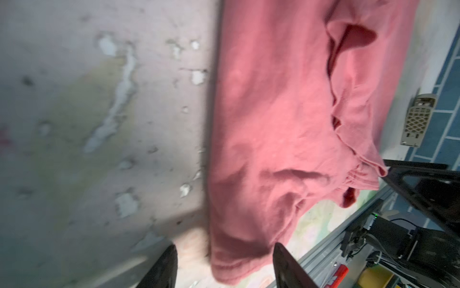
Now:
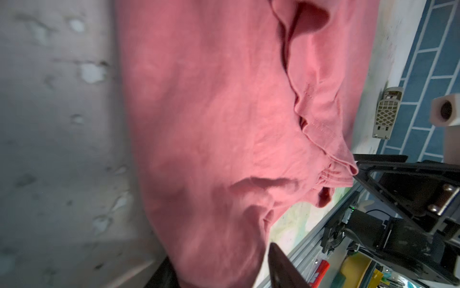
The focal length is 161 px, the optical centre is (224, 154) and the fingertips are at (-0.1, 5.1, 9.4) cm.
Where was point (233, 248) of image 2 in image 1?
[270, 220]
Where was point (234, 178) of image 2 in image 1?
[277, 165]
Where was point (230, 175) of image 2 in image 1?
[275, 162]
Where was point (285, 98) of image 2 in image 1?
[325, 100]
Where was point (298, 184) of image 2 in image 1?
[329, 179]
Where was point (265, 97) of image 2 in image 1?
[310, 98]
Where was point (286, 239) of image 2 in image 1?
[310, 234]
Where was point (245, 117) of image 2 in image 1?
[294, 114]
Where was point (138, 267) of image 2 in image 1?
[201, 228]
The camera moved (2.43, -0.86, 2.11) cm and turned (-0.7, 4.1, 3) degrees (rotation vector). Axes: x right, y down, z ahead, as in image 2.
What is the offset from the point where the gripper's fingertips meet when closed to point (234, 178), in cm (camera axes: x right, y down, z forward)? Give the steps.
In image 1: (277, 165)
Lens distortion: small
Without the rotation = (277, 165) rotated by (0.7, -4.1, -3) degrees = (265, 160)
Disparity in x = 265 - 234 = 31 px
Pixels from centre = 265 - 224 = 41 px
Depth = (focal length * move right - pixels from centre * move ahead) / disparity = (161 * 2.43 - 41 * 2.11) / 31 = (391.23 - 86.51) / 31 = 304.72 / 31 = 9.8 cm
Right of the camera = (x - centre x) * depth / focal length = (234 - 224) * 9.8 / 161 = 0.6 cm
Down from the camera = (y - centre y) * depth / focal length = (178 - 154) * 9.8 / 161 = 1.5 cm
From the fingertips = (right, down, depth) - fingertips = (0.6, 1.5, 9.8) - (-0.1, 5.1, 9.4) = (0.7, -3.6, 0.4) cm
Is that point where the fingertips would close? no
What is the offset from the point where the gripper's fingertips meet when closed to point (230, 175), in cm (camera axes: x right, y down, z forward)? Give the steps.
In image 1: (275, 162)
Lens distortion: small
Without the rotation = (275, 162) rotated by (0.7, -4.1, -3) degrees = (263, 158)
Disparity in x = 263 - 230 = 33 px
Pixels from centre = 263 - 224 = 39 px
Depth = (focal length * move right - pixels from centre * move ahead) / disparity = (161 * 2.43 - 39 * 2.11) / 33 = (391.23 - 82.29) / 33 = 308.94 / 33 = 9.4 cm
Right of the camera = (x - centre x) * depth / focal length = (230 - 224) * 9.4 / 161 = 0.4 cm
Down from the camera = (y - centre y) * depth / focal length = (175 - 154) * 9.4 / 161 = 1.2 cm
From the fingertips = (right, down, depth) - fingertips = (0.4, 1.2, 9.4) - (-0.1, 5.1, 9.4) = (0.5, -3.9, 0.0) cm
Is that point where the fingertips would close? no
